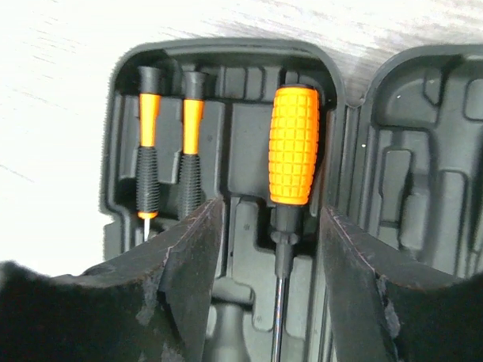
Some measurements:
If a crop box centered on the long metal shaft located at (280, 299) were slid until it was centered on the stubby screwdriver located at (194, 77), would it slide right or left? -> left
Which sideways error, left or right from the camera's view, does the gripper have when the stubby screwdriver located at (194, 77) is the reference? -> right
